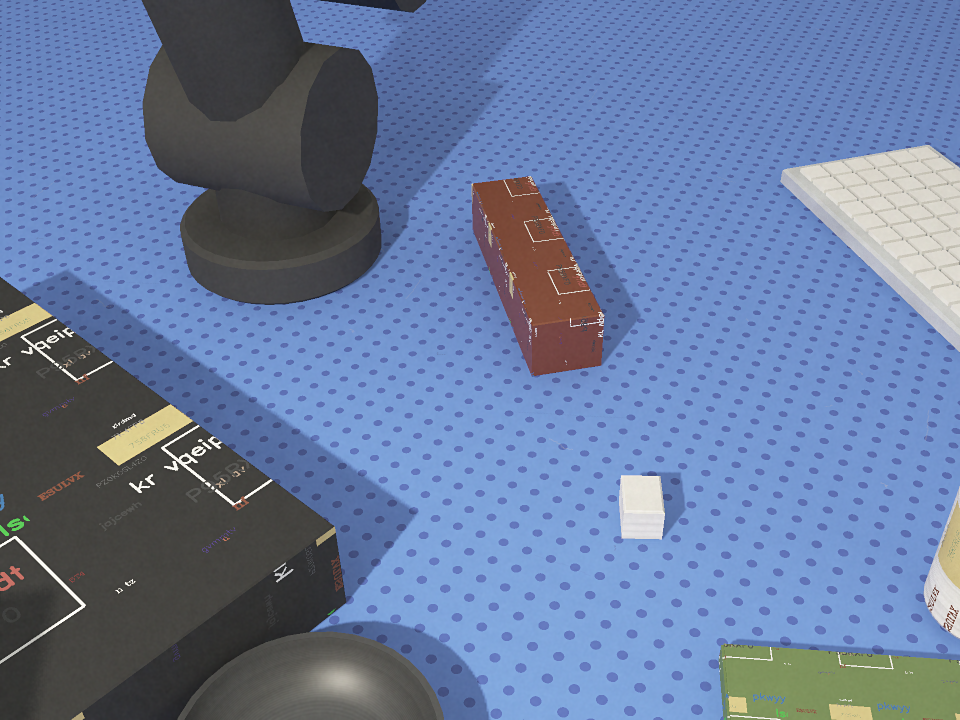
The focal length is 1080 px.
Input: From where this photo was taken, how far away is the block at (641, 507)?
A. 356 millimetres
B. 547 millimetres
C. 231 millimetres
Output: B
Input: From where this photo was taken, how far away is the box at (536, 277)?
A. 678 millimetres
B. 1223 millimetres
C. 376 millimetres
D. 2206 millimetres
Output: A
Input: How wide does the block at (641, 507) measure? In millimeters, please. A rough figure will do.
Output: 22 millimetres
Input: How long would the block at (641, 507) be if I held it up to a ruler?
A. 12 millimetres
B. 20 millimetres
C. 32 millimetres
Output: C
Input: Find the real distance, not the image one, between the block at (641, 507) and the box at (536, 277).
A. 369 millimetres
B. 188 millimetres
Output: B
